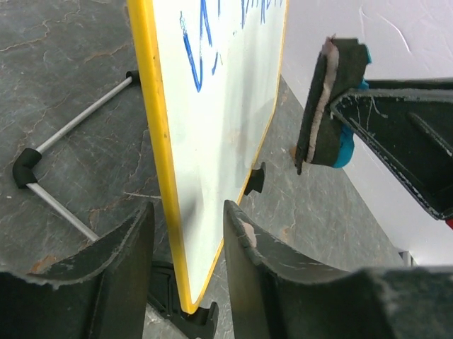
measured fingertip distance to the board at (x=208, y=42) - 3.0 in
